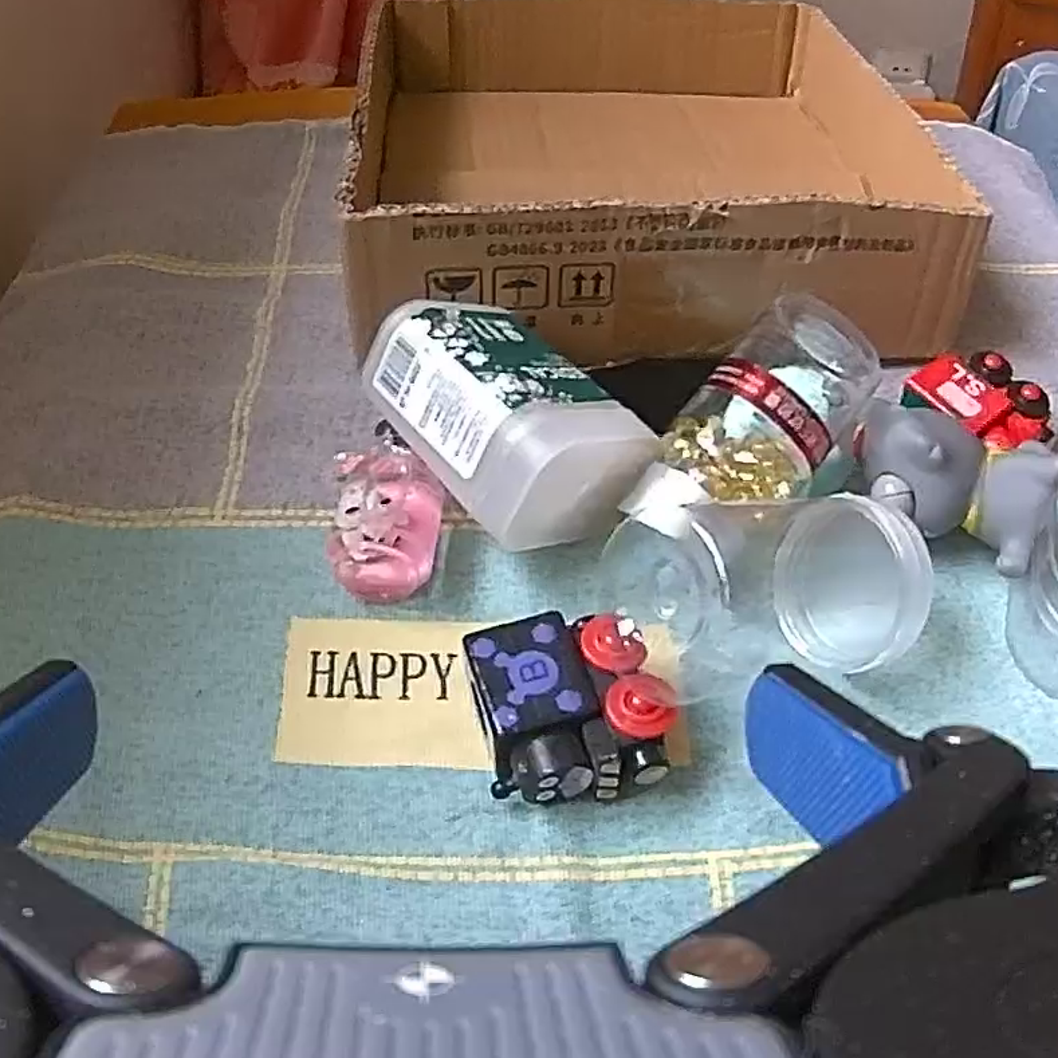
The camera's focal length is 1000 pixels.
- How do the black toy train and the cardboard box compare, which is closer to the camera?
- The black toy train.
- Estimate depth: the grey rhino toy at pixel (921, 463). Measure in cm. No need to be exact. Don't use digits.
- Twenty-nine centimetres.
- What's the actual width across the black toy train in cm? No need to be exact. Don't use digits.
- Five centimetres.
